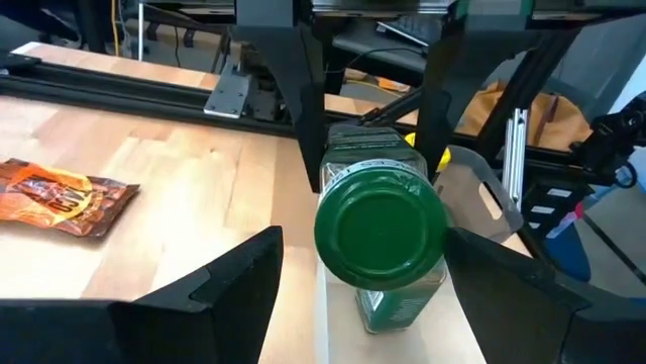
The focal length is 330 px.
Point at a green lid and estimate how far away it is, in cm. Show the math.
Location: (380, 225)
Edge pixels: (315, 224), (446, 224)
Size in pixels = 446 - 315 = 131 px
Physical size ≈ 4.3 cm
Distance from the camera = focal length · physical size / size in pixels = 330 · 4.3 / 131 = 10.8 cm
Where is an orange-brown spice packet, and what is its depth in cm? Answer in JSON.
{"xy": [57, 198], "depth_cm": 30.3}
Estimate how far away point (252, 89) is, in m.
0.469
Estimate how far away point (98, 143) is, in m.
0.395
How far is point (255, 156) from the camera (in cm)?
44.3
